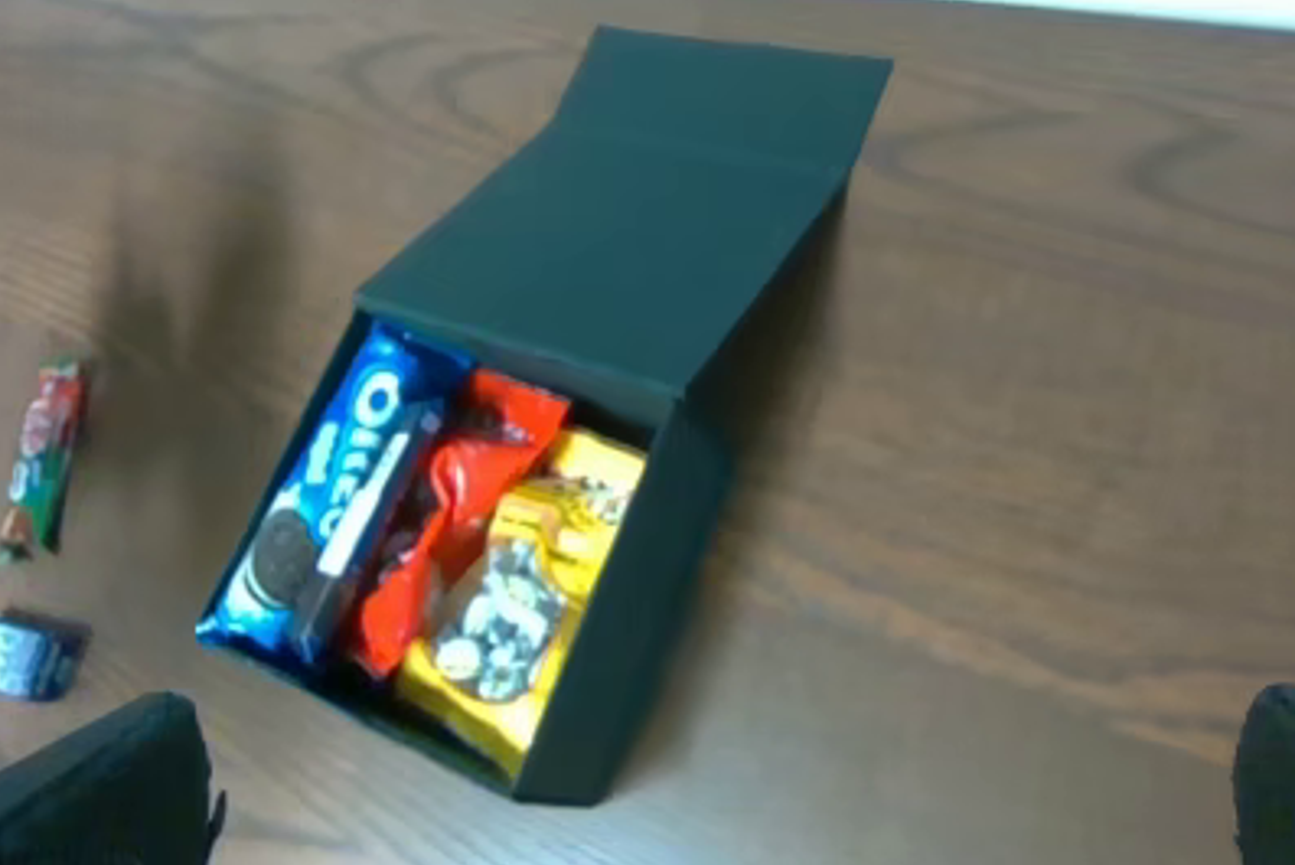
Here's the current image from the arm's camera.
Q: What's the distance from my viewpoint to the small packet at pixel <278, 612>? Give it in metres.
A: about 0.49 metres
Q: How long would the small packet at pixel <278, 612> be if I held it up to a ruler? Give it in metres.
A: about 0.17 metres
